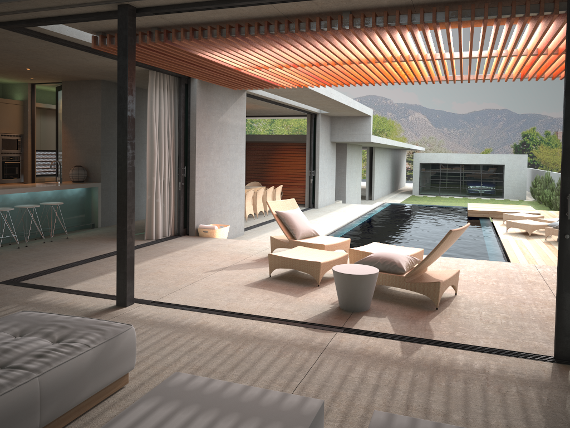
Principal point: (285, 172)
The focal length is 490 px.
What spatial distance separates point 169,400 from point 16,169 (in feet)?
30.9

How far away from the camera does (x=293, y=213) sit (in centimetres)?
761

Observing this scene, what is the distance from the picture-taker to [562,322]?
12.3ft

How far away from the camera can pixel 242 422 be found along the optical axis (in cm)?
235

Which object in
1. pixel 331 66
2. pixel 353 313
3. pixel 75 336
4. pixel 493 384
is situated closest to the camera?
pixel 75 336

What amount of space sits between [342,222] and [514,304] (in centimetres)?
847

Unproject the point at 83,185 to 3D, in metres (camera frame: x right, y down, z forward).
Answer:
(-3.85, 0.24, 9.39)

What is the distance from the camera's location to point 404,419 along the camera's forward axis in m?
2.40

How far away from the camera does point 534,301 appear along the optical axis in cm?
536

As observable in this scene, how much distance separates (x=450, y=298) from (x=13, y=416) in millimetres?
4377

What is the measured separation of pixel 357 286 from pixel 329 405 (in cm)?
189

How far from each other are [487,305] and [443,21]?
2.94 m

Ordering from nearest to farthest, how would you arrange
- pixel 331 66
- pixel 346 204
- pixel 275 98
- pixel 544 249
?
pixel 331 66 → pixel 544 249 → pixel 275 98 → pixel 346 204

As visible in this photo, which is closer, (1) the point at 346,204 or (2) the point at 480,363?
(2) the point at 480,363

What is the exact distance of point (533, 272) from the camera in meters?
6.72

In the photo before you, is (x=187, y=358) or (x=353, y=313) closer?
(x=187, y=358)

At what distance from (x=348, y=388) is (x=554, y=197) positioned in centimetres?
2271

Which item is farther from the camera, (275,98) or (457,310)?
(275,98)

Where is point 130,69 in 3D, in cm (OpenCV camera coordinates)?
(-151, -101, 479)

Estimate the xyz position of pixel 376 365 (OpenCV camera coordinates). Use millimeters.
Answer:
(671, 1409, 3603)

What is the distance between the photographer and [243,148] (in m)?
11.0

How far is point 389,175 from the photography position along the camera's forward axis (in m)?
33.0

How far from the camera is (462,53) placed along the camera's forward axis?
6266 mm
